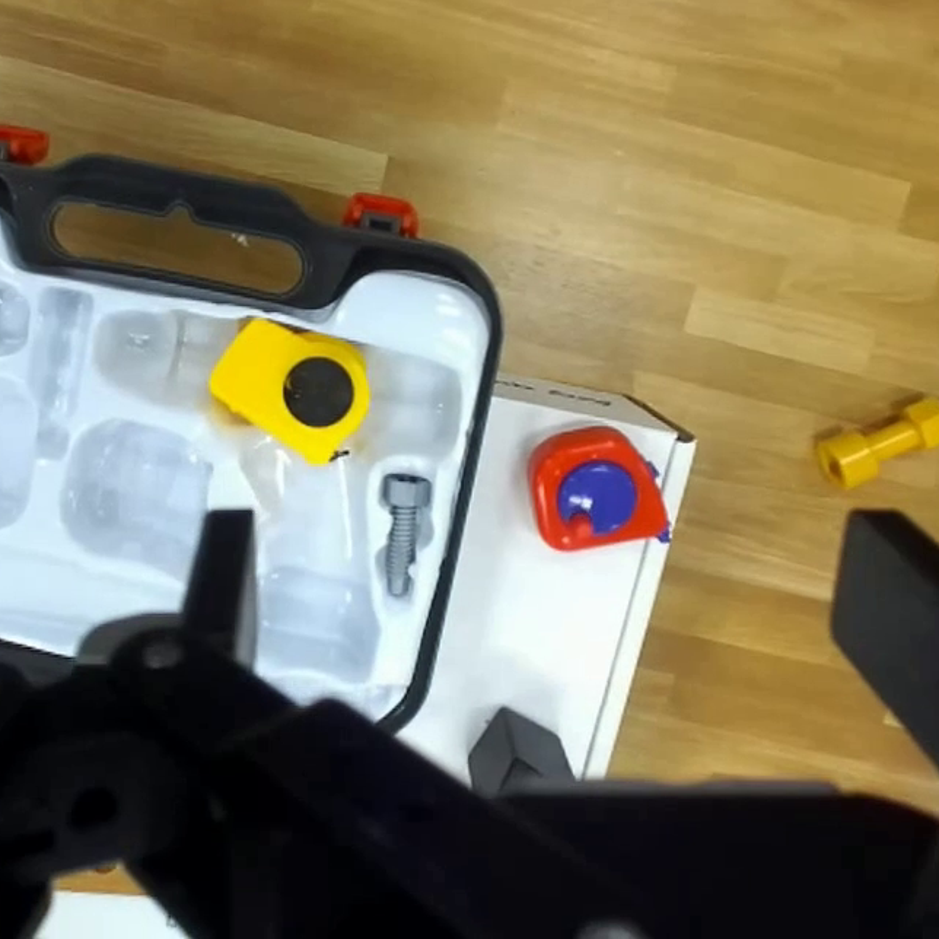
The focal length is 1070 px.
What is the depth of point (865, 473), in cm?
59.6
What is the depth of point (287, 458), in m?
0.484
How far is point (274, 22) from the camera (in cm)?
57.3
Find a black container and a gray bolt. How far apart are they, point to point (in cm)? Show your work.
Black container: pixel (108, 182), depth ≈ 44.2 cm
Gray bolt: pixel (406, 489), depth ≈ 45.1 cm
Gap across the image ≈ 17.7 cm
Depth gap = 45.1 - 44.2 = 0.9 cm
Distance = sqrt(gap across the image^2 + depth gap^2) = sqrt(17.7^2 + 0.9^2) = 17.7 cm
